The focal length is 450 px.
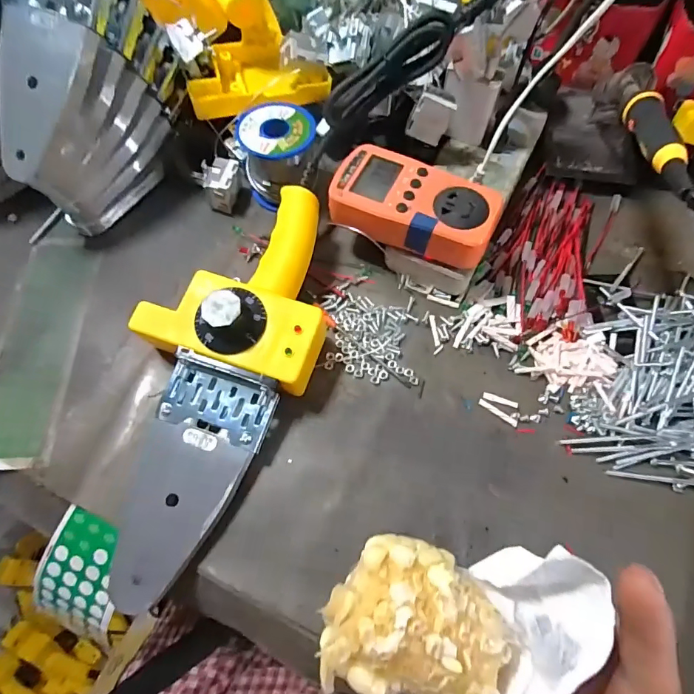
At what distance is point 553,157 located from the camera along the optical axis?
0.44 m

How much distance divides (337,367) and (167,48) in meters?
0.30

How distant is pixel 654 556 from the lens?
28.1 centimetres

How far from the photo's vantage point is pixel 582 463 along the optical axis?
12.31 inches

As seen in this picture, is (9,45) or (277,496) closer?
(277,496)

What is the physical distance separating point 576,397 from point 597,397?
0.01 meters

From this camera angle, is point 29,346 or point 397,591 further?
point 29,346

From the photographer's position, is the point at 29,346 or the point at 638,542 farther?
the point at 29,346

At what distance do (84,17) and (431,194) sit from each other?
26.7 cm

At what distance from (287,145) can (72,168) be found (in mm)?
168

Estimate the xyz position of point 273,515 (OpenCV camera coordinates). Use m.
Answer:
(-0.049, 0.116, 0.303)

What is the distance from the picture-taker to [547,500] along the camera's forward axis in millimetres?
300

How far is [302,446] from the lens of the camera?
1.055 ft

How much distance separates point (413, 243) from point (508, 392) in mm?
137

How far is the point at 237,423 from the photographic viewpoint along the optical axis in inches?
12.16

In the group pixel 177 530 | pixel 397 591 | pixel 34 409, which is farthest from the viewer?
pixel 34 409

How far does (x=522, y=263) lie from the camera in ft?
1.27

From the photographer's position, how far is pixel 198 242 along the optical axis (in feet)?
1.33

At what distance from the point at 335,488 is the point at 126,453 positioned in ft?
0.49

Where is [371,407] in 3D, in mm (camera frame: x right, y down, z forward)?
(20, 47, 335)

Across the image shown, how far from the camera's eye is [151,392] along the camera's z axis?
0.33 meters

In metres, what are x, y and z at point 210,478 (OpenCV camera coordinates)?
(-0.090, 0.088, 0.296)

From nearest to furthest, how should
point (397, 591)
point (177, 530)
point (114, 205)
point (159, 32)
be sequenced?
point (397, 591) < point (177, 530) < point (159, 32) < point (114, 205)
